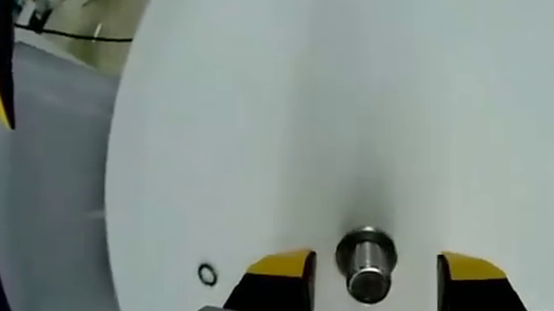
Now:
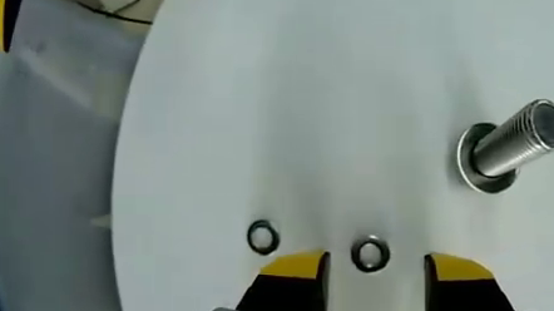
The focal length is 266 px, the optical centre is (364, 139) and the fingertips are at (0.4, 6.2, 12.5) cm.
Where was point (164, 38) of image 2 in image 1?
[141, 63]
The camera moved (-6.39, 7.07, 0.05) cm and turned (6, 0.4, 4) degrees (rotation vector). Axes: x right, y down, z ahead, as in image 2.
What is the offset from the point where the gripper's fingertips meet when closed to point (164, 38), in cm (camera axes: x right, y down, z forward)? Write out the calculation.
Same point in image 1: (141, 63)
Lens distortion: too large to triangulate
Depth ≈ 17.0 cm
Right of the camera ≈ -17.2 cm
Down from the camera ≈ -8.8 cm
From the fingertips = (right, down, depth) − fingertips = (-17.2, -8.8, 17.0) − (0.4, 6.2, 12.5) = (-17.6, -15.0, 4.5) cm
Between the fingers? no
